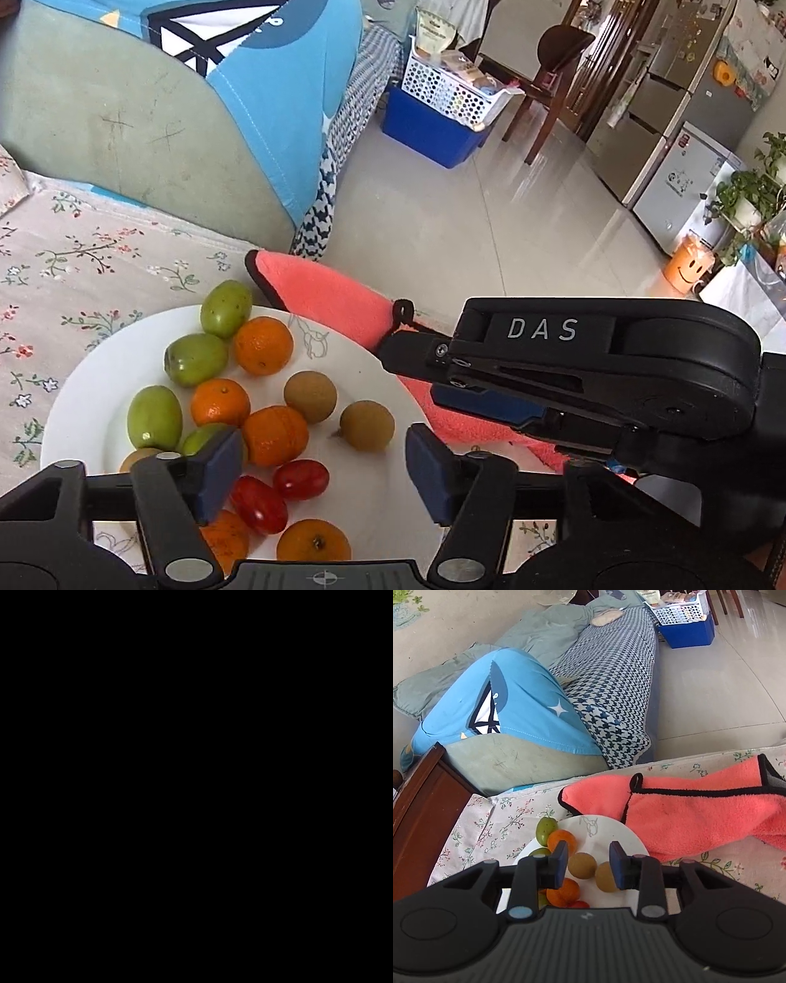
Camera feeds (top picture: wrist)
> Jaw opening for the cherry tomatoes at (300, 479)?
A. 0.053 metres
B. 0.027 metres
B
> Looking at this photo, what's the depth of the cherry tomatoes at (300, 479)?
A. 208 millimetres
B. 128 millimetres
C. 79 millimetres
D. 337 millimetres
A
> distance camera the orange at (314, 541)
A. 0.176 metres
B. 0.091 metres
A
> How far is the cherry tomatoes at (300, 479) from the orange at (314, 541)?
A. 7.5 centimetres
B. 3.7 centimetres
B
